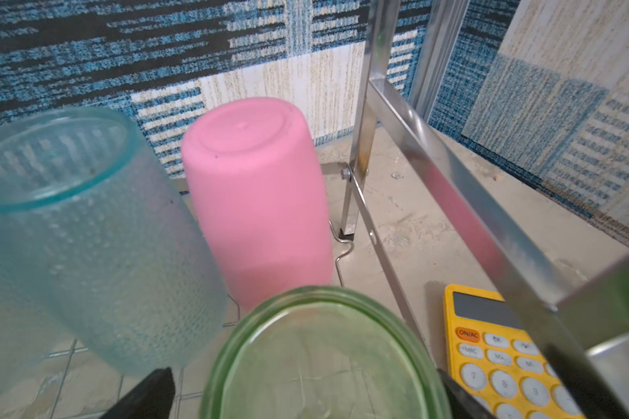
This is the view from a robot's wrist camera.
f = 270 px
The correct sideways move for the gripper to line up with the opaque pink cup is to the left.
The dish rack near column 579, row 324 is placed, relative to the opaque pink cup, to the right in this shot.
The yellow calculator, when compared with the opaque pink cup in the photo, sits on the right.
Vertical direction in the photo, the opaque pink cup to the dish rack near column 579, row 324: down.
